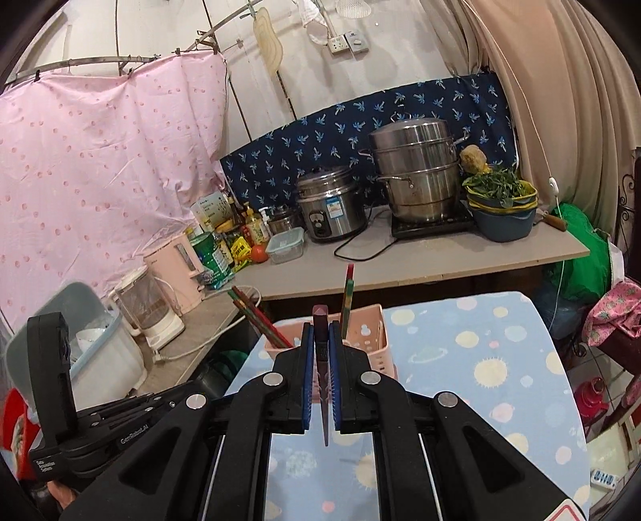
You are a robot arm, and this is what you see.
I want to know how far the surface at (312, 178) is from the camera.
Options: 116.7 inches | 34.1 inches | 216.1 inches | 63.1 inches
34.1 inches

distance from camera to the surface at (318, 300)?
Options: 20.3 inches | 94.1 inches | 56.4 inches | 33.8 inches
33.8 inches

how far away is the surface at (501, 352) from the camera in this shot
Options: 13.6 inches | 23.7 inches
13.6 inches

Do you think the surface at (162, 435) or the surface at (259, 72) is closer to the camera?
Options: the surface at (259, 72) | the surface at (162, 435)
the surface at (162, 435)

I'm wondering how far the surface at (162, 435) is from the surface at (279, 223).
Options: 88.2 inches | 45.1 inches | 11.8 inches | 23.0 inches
45.1 inches

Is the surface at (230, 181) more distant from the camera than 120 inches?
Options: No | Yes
No

